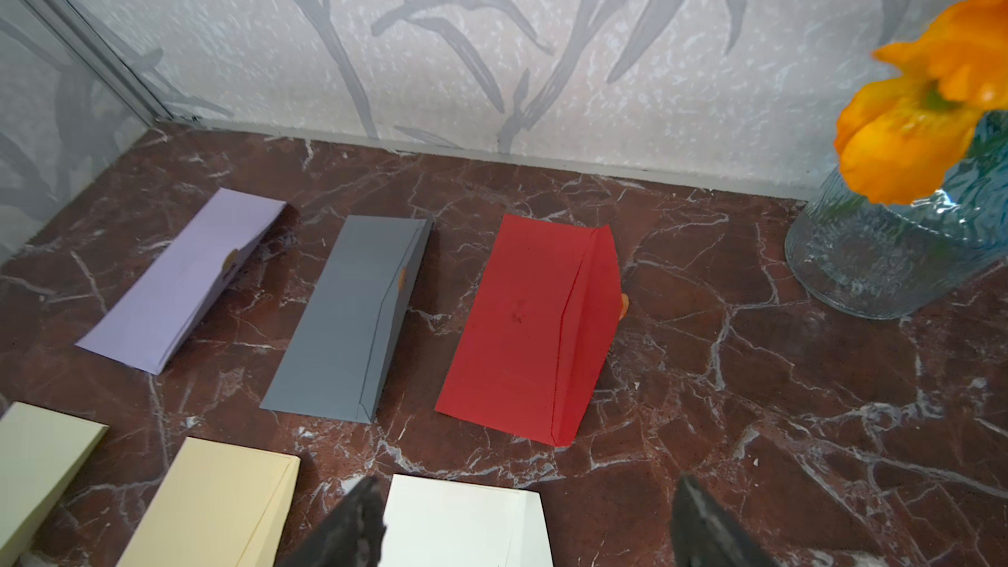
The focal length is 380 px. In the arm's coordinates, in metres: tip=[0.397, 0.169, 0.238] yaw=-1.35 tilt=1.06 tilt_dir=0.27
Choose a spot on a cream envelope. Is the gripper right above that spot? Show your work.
Cream envelope: at (199, 555)
Where the gripper would land: (554, 532)
Error right in the picture: about -0.277 m
Error up in the picture: about -0.017 m
Picture right, in the arm's axes = (cos(yaw), sin(yaw)) = (cos(-1.35), sin(-1.35)) = (0.219, -0.976)
Picture up, in the arm's axes = (-sin(yaw), cos(yaw)) = (0.976, 0.219)
Move = error right * picture right + error up * picture up = -0.277 * (0.219, -0.976) + (-0.017) * (0.976, 0.219) = (-0.077, 0.267) m
New position = tip + move = (0.397, 0.169) + (-0.077, 0.267) = (0.320, 0.436) m
Distance to move = sqrt((-0.077)^2 + 0.267^2) = 0.278 m
Lined up (within 0.02 m)? 0.278 >= 0.02, so no
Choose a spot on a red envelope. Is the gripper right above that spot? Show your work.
Red envelope: at (542, 322)
Where the gripper would land: (554, 532)
Error right in the picture: about -0.006 m
Error up in the picture: about 0.163 m
Picture right, in the arm's axes = (cos(yaw), sin(yaw)) = (cos(-1.35), sin(-1.35)) = (0.219, -0.976)
Picture up, in the arm's axes = (-sin(yaw), cos(yaw)) = (0.976, 0.219)
Move = error right * picture right + error up * picture up = -0.006 * (0.219, -0.976) + 0.163 * (0.976, 0.219) = (0.158, 0.042) m
New position = tip + move = (0.397, 0.169) + (0.158, 0.042) = (0.555, 0.211) m
Distance to move = sqrt(0.158^2 + 0.042^2) = 0.163 m
Lined up (within 0.02 m)? 0.163 >= 0.02, so no
